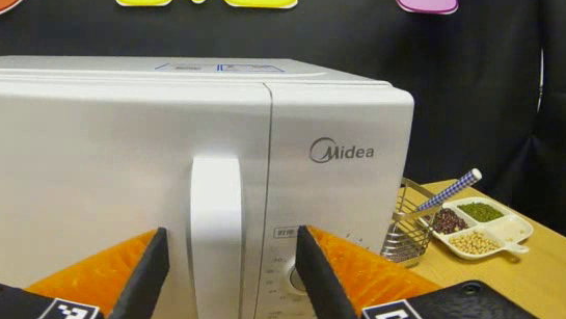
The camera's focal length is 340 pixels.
> in the picture how much farther away pixel (422, 71) is than pixel (225, 258)
Use a full sentence.
The front-to-back separation from pixel (225, 258) back to pixel (422, 71) is 50.8cm.
> is pixel (274, 38) behind pixel (126, 254) depth-wise
Return a boolean.
True
> Does pixel (493, 96) or pixel (155, 194) sit farther from the camera? Use a full sentence.
In terms of distance to the camera, between pixel (493, 96) and pixel (155, 194) the larger belongs to pixel (493, 96).
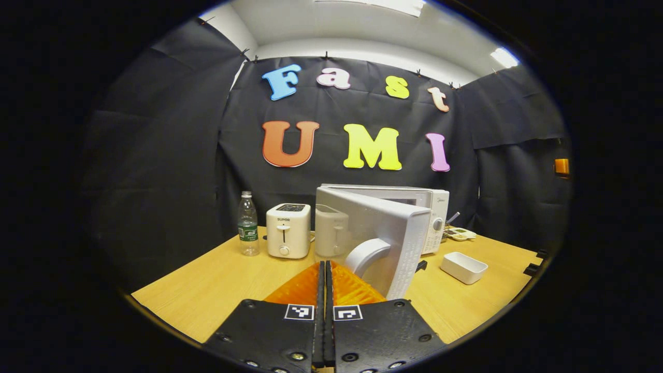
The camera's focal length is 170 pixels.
> in the picture how much farther away pixel (382, 123) is than pixel (460, 257)
Use a full sentence.
The front-to-back separation from pixel (460, 257) back to pixel (382, 123) is 56.7cm.
> is pixel (433, 181) behind pixel (319, 273) depth-wise
Return a boolean.
True
> Does pixel (430, 235) or pixel (453, 245) sit farther from the camera? Use a full sentence.
In terms of distance to the camera, between pixel (430, 235) and pixel (453, 245) the larger belongs to pixel (453, 245).
